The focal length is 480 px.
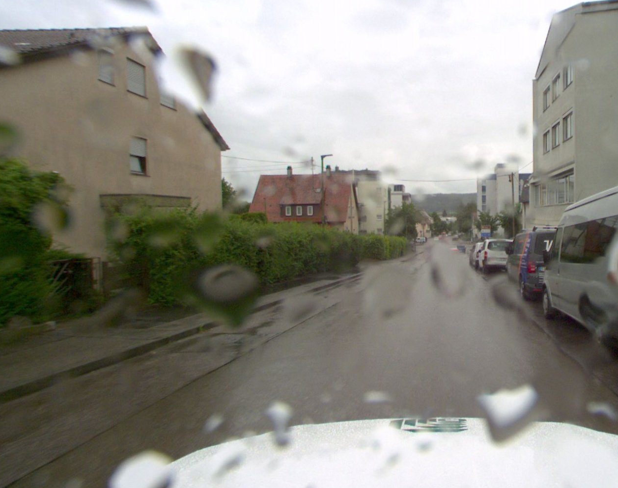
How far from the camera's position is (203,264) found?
13.2 metres

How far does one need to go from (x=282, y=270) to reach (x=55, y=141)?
7949 millimetres

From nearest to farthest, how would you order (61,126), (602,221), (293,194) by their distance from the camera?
(602,221)
(61,126)
(293,194)

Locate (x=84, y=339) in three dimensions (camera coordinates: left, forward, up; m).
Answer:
(3.25, 8.32, -1.44)

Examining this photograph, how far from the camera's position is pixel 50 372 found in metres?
6.41

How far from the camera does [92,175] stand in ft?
52.7

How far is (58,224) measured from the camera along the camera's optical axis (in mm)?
9099

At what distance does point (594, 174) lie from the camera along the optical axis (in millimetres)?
24137

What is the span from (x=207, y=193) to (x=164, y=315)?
11.5 metres

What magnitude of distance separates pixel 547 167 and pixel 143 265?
104 feet

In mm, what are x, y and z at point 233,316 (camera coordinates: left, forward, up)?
(1444, 10871, -1535)

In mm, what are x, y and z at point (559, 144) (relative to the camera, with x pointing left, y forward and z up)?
(-17756, 30633, 7023)

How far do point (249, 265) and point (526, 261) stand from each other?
28.2ft

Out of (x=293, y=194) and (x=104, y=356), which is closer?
(x=104, y=356)

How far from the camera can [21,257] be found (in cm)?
848

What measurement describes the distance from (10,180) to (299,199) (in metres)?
43.9

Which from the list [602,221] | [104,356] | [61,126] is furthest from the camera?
[61,126]

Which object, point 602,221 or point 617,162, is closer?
point 602,221

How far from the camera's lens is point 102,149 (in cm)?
1650

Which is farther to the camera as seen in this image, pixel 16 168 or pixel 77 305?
pixel 77 305

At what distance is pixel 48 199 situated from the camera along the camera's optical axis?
8.56m

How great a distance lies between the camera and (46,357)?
7.20m

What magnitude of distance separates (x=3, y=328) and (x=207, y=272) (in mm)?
5274
